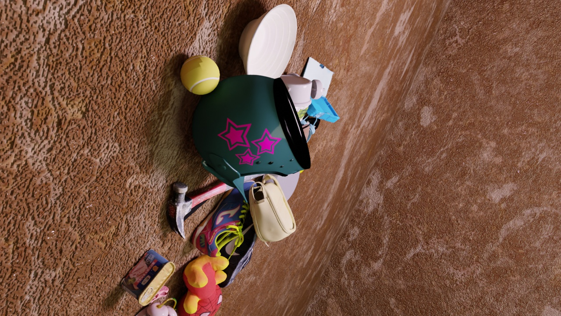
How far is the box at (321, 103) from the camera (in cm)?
122.0
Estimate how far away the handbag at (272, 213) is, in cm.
109.3
